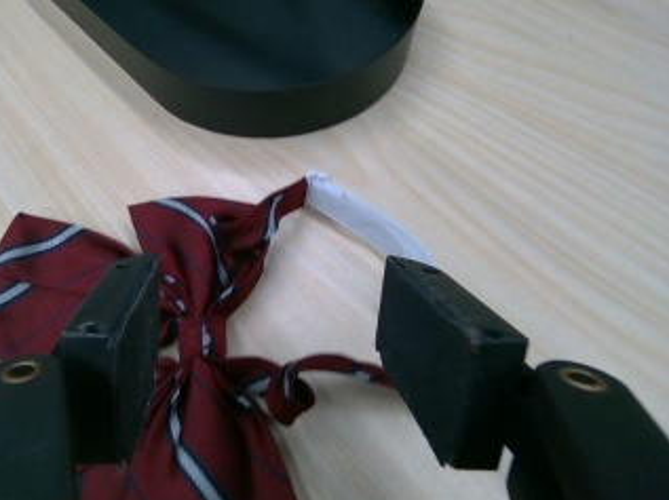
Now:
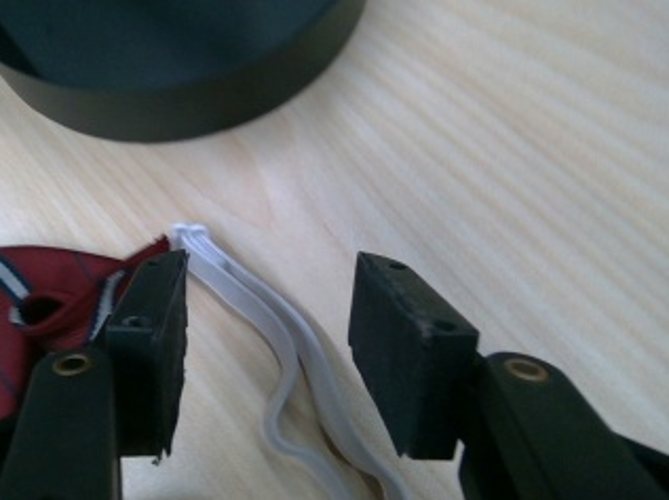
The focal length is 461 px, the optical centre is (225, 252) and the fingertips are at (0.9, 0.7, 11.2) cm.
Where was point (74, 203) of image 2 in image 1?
[220, 175]
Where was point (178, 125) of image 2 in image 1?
[296, 120]
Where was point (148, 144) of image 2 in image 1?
[271, 139]
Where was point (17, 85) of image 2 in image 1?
[173, 99]
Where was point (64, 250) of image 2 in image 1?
[221, 199]
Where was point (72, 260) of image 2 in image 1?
[228, 204]
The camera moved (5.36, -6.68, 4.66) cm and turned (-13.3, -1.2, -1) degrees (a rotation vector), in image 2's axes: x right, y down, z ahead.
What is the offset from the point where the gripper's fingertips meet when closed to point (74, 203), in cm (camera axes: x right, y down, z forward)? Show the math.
Match in image 1: (220, 175)
Lens distortion: small
Without the rotation = (220, 175) rotated by (13.3, 1.2, 1) degrees = (232, 58)
Parallax in x = 232 − 74 = 158 px
Pixels from centre = 232 − 225 = 7 px
Depth = (focal length × move right − pixels from centre × move ahead) / parallax = (461 × 5.36 − 7 × 4.66) / 158 = (2470.96 − 32.62) / 158 = 2438.34 / 158 = 15.4 cm
Right of the camera = (x − centre x) × depth / focal length = (74 − 225) × 15.4 / 461 = -5.0 cm
Down from the camera = (y − centre y) × depth / focal length = (203 − 252) × 15.4 / 461 = -1.6 cm
Offset = (right, down, depth) − fingertips = (-5.0, -1.6, 15.4) − (0.9, 0.7, 11.2) = (-5.9, -2.3, 4.2) cm
Would the fingertips close on that exact spot? no
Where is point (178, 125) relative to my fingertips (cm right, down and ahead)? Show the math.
Match in image 1: (296, 120)
Lens distortion: small
Without the rotation = (296, 120) rotated by (13.3, 1.2, 1) degrees = (317, -6)
Parallax in x = 317 − 178 = 139 px
Pixels from centre = 317 − 225 = 92 px
Depth = (focal length × move right − pixels from centre × move ahead) / parallax = (461 × 5.36 − 92 × 4.66) / 139 = (2470.96 − 428.72) / 139 = 2042.24 / 139 = 14.7 cm
Right of the camera = (x − centre x) × depth / focal length = (178 − 225) × 14.7 / 461 = -1.5 cm
Down from the camera = (y − centre y) × depth / focal length = (125 − 252) × 14.7 / 461 = -4.0 cm
Offset = (right, down, depth) − fingertips = (-1.5, -4.0, 14.7) − (0.9, 0.7, 11.2) = (-2.4, -4.7, 3.5) cm
Would the fingertips close on that exact spot? no
